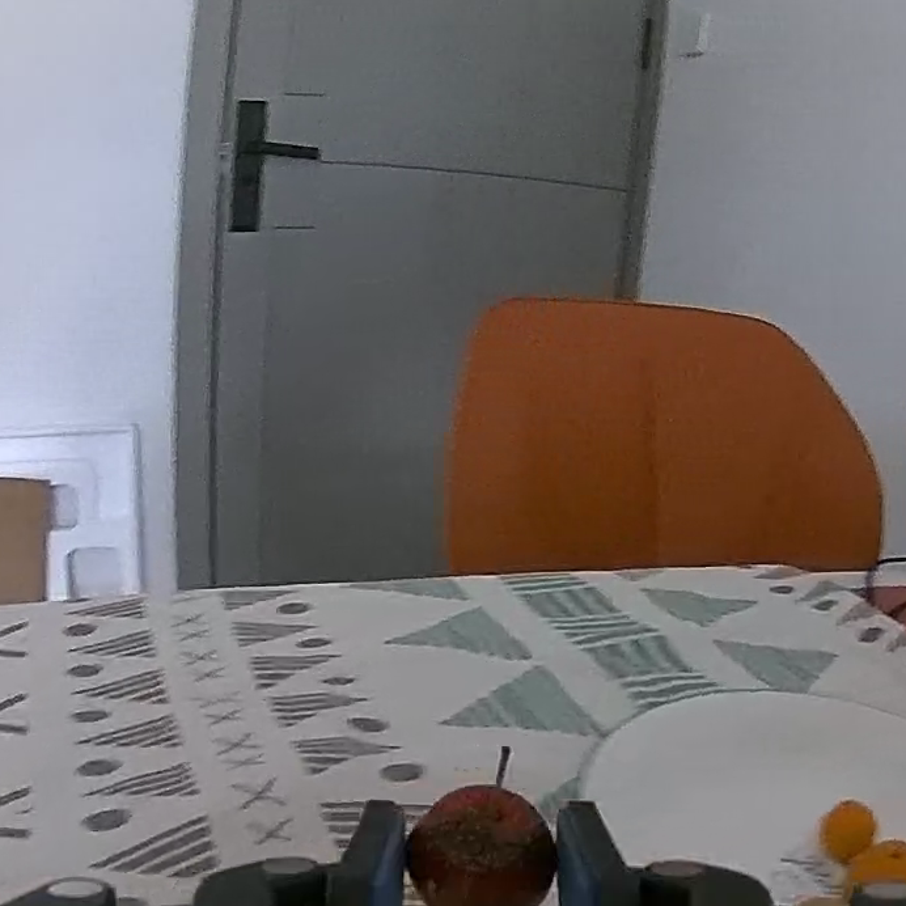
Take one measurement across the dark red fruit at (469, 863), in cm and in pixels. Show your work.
Real size ~ 2.0 cm
Edges: (419, 894), (542, 820)
Apparent size = sqrt((542 - 419)**2 + (894 - 820)**2) = 144 px
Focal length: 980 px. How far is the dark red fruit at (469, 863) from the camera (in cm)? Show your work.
Distance from the camera = focal length * real size / apparent size = 980 * 2.0 / 144 = 13.6 cm
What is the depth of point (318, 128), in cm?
155.9
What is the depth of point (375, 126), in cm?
159.0
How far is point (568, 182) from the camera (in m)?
1.755
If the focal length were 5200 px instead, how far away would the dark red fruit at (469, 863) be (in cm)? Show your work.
Distance from the camera = focal length * real size / apparent size = 5200 * 2.0 / 144 = 72.2 cm
